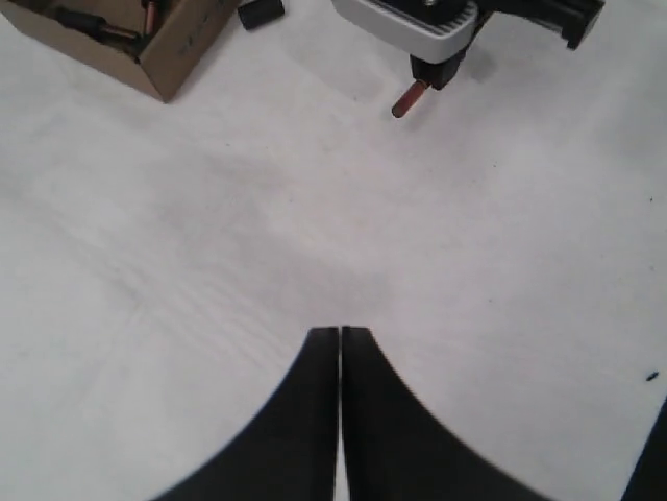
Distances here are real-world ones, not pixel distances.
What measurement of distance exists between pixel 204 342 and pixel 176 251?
0.067m

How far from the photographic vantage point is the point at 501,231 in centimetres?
34.7

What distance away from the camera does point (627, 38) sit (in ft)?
1.264

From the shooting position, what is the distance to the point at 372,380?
90 millimetres

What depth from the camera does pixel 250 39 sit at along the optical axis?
0.406 meters

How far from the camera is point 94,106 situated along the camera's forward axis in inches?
15.57

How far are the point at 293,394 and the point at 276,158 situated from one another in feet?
0.987

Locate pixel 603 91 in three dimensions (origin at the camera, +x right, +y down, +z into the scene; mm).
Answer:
(194, -98, 374)

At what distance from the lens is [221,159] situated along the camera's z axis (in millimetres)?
377

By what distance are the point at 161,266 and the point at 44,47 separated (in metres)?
0.212

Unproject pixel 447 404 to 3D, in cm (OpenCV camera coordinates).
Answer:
(6.9, 10.8, 31.6)

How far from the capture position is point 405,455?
0.224 ft

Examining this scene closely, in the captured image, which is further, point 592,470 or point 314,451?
point 592,470

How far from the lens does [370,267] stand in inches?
13.60

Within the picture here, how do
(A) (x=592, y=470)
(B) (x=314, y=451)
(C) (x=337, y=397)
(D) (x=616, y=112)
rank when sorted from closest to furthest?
1. (B) (x=314, y=451)
2. (C) (x=337, y=397)
3. (A) (x=592, y=470)
4. (D) (x=616, y=112)

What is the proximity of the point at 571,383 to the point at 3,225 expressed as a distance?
395 mm

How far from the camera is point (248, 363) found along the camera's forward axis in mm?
331

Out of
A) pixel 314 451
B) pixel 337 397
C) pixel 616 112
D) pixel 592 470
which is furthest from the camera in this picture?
pixel 616 112

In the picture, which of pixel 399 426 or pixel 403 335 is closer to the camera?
pixel 399 426

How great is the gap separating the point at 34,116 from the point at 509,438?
0.402 meters

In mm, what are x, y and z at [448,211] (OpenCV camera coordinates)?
(79, -12, 354)

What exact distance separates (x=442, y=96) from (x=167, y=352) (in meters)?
0.262

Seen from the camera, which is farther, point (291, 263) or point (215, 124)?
point (215, 124)
